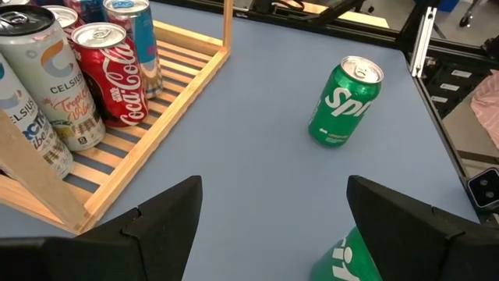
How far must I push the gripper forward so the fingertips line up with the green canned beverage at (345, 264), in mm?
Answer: approx. 53 mm
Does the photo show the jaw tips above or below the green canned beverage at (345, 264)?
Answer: above
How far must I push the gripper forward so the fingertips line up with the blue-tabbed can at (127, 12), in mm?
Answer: approx. 236 mm
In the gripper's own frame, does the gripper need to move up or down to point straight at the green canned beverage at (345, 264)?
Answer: down
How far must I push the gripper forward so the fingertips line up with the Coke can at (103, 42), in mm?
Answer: approx. 194 mm
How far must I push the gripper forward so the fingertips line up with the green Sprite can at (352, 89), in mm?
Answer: approx. 215 mm
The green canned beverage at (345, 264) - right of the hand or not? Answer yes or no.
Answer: yes
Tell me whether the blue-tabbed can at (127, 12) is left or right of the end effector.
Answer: left
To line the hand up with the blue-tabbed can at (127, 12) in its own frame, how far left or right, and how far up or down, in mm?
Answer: left by 159 mm and up by 100 mm
